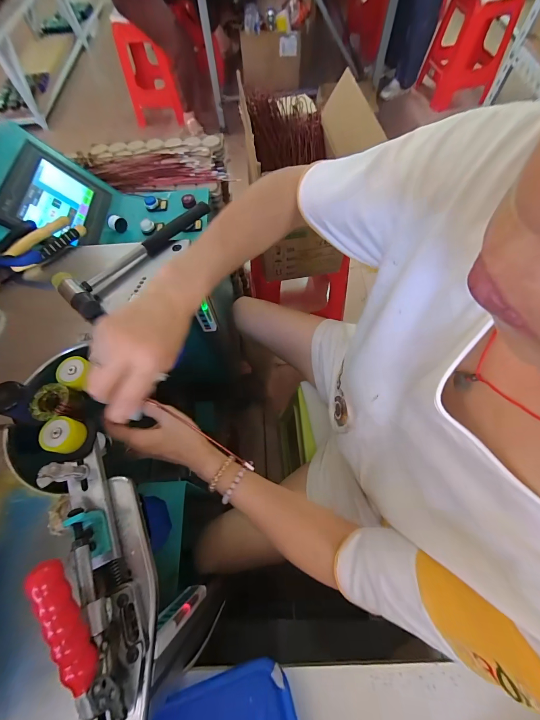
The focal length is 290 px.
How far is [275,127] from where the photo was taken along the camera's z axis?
80.3cm

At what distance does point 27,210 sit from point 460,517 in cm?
71.6

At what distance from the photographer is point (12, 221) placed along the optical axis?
0.470 metres

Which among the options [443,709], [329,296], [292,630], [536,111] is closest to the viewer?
[536,111]

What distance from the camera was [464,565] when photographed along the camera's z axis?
0.668ft

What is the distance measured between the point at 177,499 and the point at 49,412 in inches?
10.53

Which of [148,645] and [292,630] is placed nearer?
[148,645]

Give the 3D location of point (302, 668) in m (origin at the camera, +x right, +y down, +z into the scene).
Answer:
(0.037, 0.348, 0.327)

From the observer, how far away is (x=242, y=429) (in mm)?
1129

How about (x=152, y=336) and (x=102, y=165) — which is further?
(x=102, y=165)

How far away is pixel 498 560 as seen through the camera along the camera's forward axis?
7.31 inches

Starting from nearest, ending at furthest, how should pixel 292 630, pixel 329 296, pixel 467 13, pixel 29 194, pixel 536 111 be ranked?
pixel 536 111
pixel 29 194
pixel 292 630
pixel 329 296
pixel 467 13

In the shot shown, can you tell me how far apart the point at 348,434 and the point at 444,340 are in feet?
0.802

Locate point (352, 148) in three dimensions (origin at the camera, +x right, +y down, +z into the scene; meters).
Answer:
(0.208, -0.531, 0.731)

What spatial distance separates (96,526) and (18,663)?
0.142m

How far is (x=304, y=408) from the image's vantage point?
0.689 meters

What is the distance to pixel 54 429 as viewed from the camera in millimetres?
300

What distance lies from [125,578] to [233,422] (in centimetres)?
83.8

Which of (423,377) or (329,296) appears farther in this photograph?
(329,296)

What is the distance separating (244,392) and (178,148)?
0.786 meters

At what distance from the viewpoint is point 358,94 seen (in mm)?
651

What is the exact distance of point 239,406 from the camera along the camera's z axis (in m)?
1.127

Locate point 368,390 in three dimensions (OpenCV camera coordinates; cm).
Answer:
(13.1, 4.1, 38.7)
